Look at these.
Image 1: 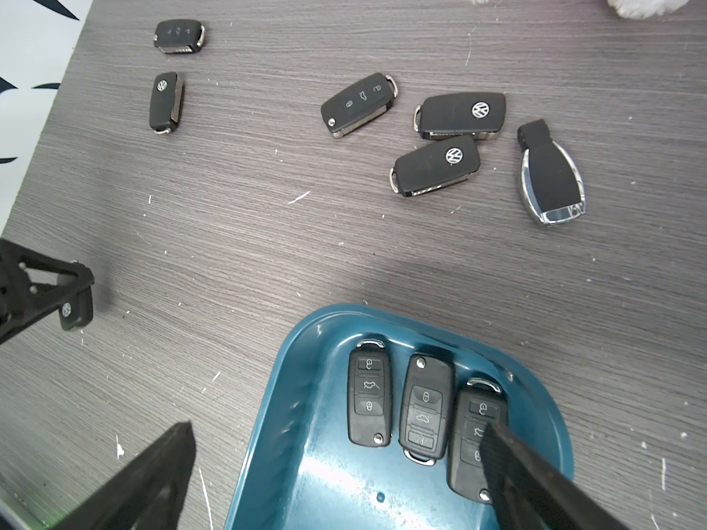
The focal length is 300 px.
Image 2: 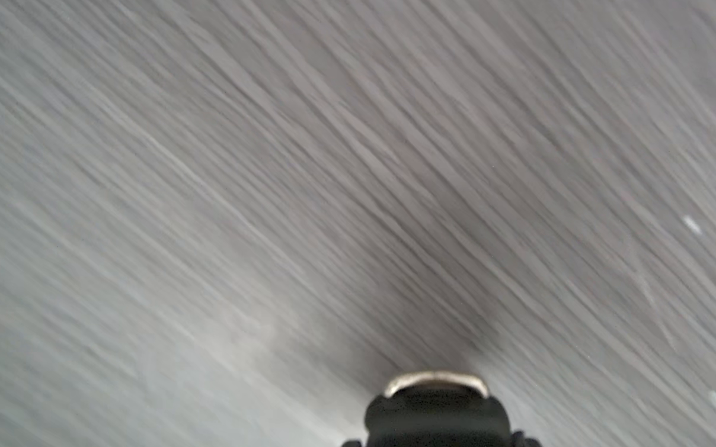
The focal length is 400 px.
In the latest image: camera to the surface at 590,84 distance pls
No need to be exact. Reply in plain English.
4 in or so.
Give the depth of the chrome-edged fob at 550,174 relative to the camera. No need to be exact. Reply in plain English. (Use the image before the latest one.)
Estimated at 8 in.
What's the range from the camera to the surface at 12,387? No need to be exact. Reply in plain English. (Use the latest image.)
5 in, roughly.
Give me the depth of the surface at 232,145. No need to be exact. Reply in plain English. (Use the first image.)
That's 13 in.
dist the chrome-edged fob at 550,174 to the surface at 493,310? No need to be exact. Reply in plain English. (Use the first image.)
Roughly 4 in.
